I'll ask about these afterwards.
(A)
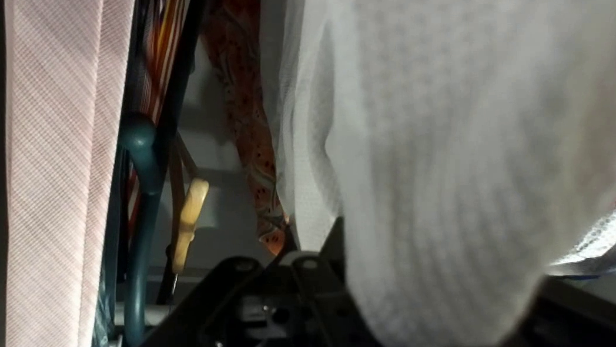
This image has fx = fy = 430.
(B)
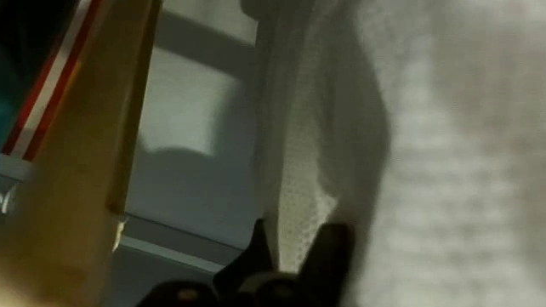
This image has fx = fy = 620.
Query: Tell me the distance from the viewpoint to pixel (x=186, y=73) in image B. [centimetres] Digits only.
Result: 52.2
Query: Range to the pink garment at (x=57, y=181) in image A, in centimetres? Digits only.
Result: 18.8
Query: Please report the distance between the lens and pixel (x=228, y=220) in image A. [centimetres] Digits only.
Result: 78.4
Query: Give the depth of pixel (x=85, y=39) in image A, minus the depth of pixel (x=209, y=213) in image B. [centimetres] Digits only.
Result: -39.4
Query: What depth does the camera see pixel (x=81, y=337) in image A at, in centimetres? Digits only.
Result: 21.9
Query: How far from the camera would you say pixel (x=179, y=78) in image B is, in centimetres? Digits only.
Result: 52.3
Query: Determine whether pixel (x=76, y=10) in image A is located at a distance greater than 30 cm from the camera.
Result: no
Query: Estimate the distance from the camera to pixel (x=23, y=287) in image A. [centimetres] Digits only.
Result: 18.9
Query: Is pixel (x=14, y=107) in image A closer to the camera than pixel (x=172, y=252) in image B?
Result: yes
